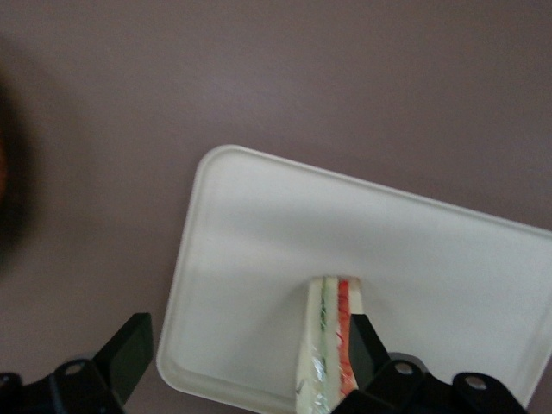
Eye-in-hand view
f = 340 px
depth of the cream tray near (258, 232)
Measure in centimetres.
About 32.9 centimetres
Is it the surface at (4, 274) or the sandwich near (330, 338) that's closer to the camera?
The sandwich near (330, 338)
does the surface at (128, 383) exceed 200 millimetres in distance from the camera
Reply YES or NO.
NO
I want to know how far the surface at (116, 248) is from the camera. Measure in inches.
About 13.5 inches
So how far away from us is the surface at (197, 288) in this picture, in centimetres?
About 34.3 centimetres
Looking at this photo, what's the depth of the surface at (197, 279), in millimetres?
About 341 millimetres
